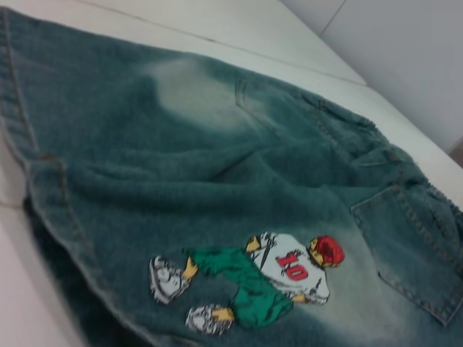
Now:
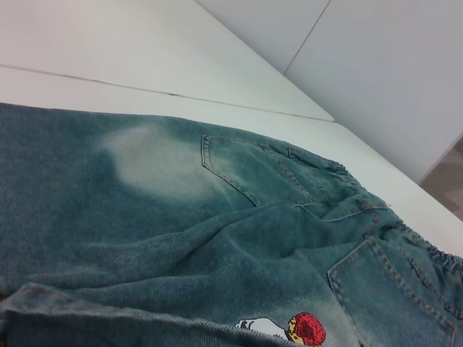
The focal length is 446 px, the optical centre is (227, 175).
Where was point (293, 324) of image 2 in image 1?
[315, 243]
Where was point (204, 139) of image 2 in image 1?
[239, 81]
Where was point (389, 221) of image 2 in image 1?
[415, 176]
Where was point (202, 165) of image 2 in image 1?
[236, 104]
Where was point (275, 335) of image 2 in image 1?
[296, 250]
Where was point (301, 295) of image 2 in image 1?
[325, 220]
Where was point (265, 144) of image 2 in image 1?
[297, 94]
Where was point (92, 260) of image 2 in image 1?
[136, 162]
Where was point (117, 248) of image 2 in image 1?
[159, 155]
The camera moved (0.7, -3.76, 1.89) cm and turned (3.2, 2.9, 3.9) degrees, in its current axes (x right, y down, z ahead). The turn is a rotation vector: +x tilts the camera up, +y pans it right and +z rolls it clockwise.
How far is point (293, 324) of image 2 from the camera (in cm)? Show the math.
Match in image 1: (315, 243)
Lens distortion: small
Corrected for the turn = (315, 243) rotated by (-3.2, -2.9, -3.9) degrees = (298, 263)
Disparity in y = 263 - 324 = -61 px
Pixels from centre = 263 - 175 = 88 px
Depth = (focal length * move down - pixels from centre * move ahead) / disparity = (446 * (-3.76) - 88 * 1.89) / (-61) = (-1676.96 - 166.32) / (-61) = -1843.28 / (-61) = 30.2 cm
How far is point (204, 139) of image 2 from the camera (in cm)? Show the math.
Match in image 1: (239, 81)
Lens distortion: small
Corrected for the turn = (239, 81) rotated by (-3.2, -2.9, -3.9) degrees = (211, 107)
Disparity in y = 107 - 139 = -32 px
Pixels from centre = 107 - 175 = -68 px
Depth = (focal length * move down - pixels from centre * move ahead) / disparity = (446 * (-3.76) - (-68) * 1.89) / (-32) = (-1676.96 - (-128.52)) / (-32) = -1548.44 / (-32) = 48.4 cm
